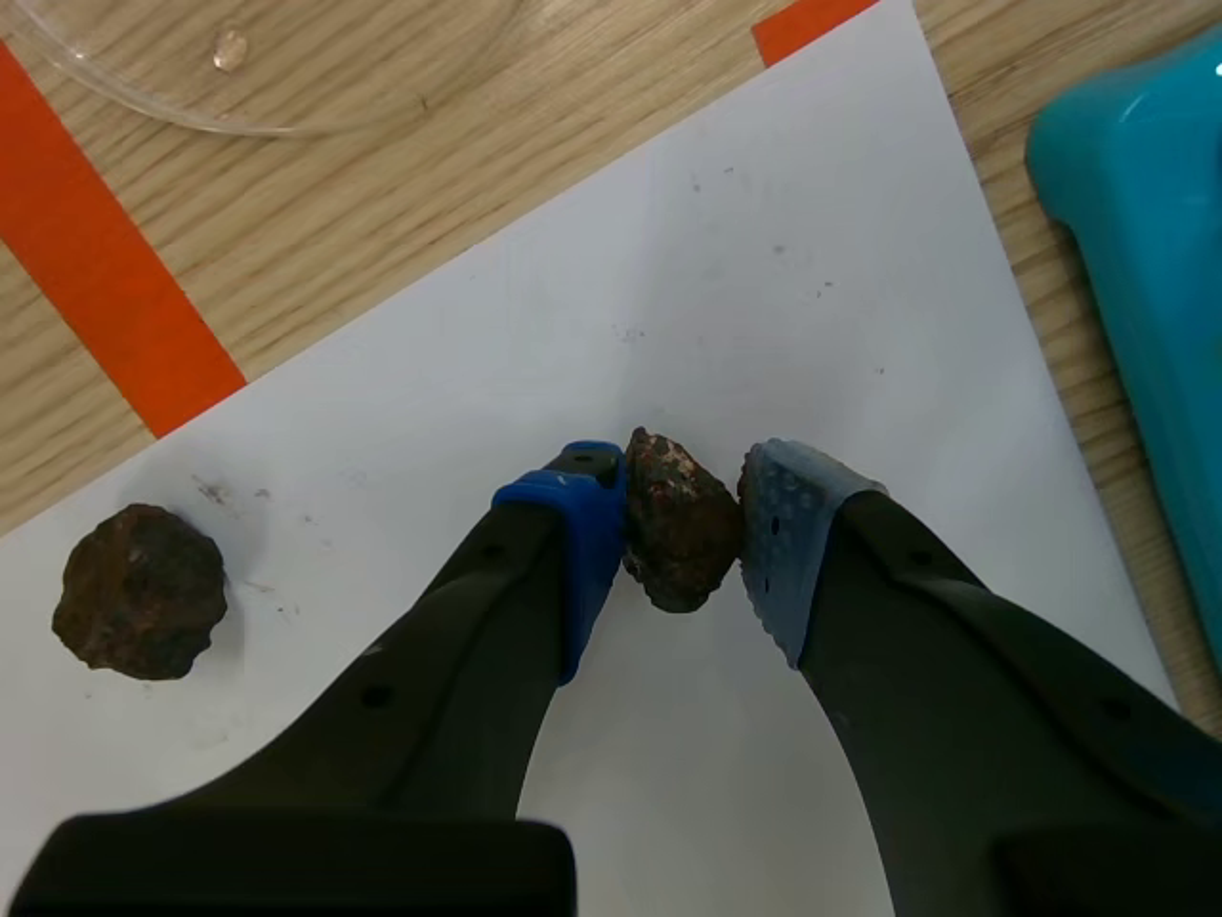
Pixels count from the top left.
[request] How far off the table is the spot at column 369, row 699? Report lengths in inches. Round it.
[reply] about 2 inches
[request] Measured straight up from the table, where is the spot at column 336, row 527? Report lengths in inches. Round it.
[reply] about 0 inches
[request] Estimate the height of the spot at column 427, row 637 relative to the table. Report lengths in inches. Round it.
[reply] about 2 inches
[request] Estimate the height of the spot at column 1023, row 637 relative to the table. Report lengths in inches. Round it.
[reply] about 2 inches
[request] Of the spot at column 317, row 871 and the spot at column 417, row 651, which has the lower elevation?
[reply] the spot at column 417, row 651
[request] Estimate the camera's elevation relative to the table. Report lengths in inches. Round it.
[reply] about 5 inches
